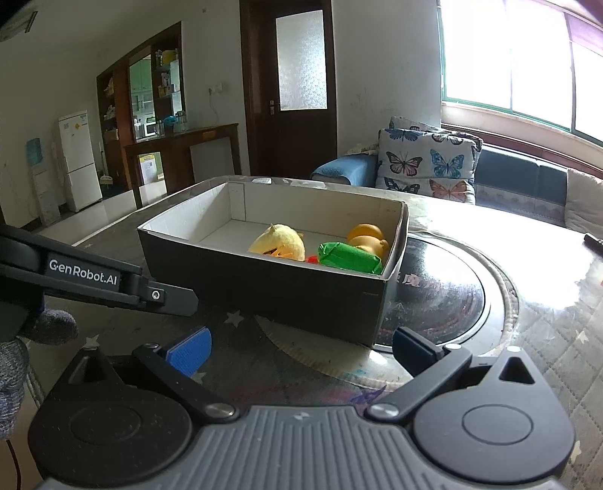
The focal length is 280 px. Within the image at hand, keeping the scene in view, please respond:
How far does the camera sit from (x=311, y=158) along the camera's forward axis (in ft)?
7.611

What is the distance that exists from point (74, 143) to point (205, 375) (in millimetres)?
4208

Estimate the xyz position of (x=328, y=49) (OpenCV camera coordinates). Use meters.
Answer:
(0.198, -1.576, 1.648)

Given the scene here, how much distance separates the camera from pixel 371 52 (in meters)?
1.536

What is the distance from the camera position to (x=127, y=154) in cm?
204.9

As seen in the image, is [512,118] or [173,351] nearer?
[173,351]

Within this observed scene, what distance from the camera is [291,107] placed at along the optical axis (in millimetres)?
2296

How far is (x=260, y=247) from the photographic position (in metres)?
0.289

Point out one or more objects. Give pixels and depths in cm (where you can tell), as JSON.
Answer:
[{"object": "yellow plush duck", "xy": [281, 241], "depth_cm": 28.4}, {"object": "green wrapped packet", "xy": [348, 256], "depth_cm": 23.2}, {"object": "round glass turntable", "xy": [444, 297]}]

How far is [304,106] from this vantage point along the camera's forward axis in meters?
2.244

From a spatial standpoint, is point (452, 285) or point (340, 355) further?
point (452, 285)

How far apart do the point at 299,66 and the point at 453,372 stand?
2652 millimetres

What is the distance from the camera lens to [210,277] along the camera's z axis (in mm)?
262

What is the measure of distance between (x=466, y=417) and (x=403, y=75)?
6.875 ft

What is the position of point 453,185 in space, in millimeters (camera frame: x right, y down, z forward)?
(853, -420, 1368)

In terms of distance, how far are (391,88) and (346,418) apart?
2.091 m

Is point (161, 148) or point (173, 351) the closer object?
point (173, 351)

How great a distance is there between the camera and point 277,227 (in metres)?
0.302
